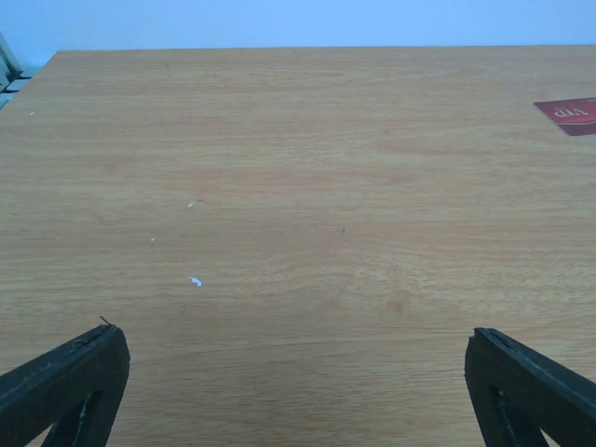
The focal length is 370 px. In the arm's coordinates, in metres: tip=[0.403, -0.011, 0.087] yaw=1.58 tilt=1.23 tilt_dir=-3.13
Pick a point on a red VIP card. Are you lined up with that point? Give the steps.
Red VIP card: pixel (574, 115)
Where the gripper would land if lowered vertically: (295, 433)
Gap right in the picture ~ 0.241 m
Gap up in the picture ~ 0.252 m
Picture right, in the arm's axes = (cos(yaw), sin(yaw)) = (cos(1.58), sin(1.58)) = (-0.009, 1.000)
Picture up, in the arm's axes = (-sin(yaw), cos(yaw)) = (-1.000, -0.009)
Move = gap right * picture right + gap up * picture up = 0.241 * (-0.009, 1.000) + 0.252 * (-1.000, -0.009) = (-0.254, 0.239) m
Target = tip + move = (0.403, -0.011) + (-0.254, 0.239) = (0.149, 0.228) m
Distance to move = sqrt((-0.254)**2 + 0.239**2) = 0.349 m
Lined up (within 0.02 m)? 0.349 >= 0.02, so no
